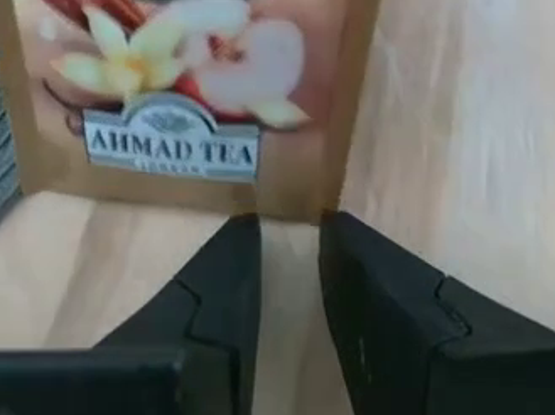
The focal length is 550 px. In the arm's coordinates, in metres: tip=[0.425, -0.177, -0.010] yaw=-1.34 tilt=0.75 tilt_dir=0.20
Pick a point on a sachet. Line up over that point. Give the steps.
Sachet: pixel (171, 7)
Spot straight below the gripper: (284, 225)
Offset right in the picture ≈ -0.020 m
Offset up in the picture ≈ 0.020 m
Picture right, in the arm's axes = (cos(yaw), sin(yaw)) = (cos(-1.34), sin(-1.34)) = (0.229, -0.973)
Picture up, in the arm's axes = (-sin(yaw), cos(yaw)) = (0.973, 0.229)
Move = offset right × picture right + offset up × picture up = -0.020 × (0.229, -0.973) + 0.020 × (0.973, 0.229) = (0.015, 0.024) m
Target = tip + move = (0.425, -0.177) + (0.015, 0.024) = (0.440, -0.153) m
Distance to move = √(0.015² + 0.024²) = 0.028 m
Already lined up (within 0.02 m)? 0.028 ≥ 0.02, so no
